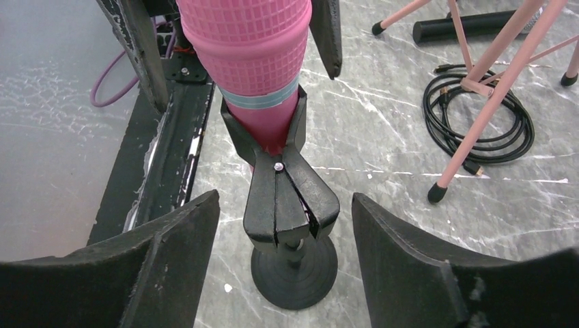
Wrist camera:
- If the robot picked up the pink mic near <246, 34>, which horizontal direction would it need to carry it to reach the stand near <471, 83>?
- right
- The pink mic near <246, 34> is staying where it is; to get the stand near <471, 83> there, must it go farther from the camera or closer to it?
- closer
